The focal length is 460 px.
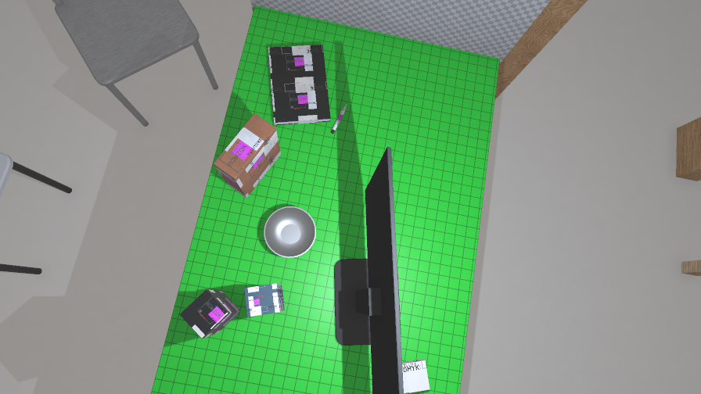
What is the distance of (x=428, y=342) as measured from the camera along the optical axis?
1.19m

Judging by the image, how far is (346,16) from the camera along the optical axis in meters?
1.33

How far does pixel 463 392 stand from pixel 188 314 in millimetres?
1529

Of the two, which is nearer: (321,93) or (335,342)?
(335,342)

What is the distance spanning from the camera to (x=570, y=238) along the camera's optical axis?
227.4cm

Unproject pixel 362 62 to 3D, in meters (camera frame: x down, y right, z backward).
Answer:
(-0.400, 0.036, -1.349)

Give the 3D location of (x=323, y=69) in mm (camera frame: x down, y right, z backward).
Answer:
(-366, -78, -1309)

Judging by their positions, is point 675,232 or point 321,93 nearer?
point 321,93

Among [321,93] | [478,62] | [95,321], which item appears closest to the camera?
[321,93]

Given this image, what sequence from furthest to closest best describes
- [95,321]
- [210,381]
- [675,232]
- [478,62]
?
[675,232] → [95,321] → [478,62] → [210,381]

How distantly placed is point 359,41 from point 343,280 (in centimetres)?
70.8

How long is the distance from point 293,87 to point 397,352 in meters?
0.81

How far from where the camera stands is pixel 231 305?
110.6cm

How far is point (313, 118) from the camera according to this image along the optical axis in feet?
4.18

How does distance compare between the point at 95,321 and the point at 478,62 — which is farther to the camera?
the point at 95,321

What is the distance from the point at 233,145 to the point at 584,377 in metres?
1.99

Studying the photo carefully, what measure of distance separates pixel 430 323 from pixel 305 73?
0.77m

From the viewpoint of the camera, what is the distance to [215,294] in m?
1.04

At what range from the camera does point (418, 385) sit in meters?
1.14

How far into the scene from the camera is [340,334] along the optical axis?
3.820 feet

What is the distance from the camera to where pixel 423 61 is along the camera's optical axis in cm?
136.7

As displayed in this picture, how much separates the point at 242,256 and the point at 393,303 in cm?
54.1

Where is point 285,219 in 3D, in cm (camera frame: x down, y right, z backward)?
(6.0, -17.3, -121.8)
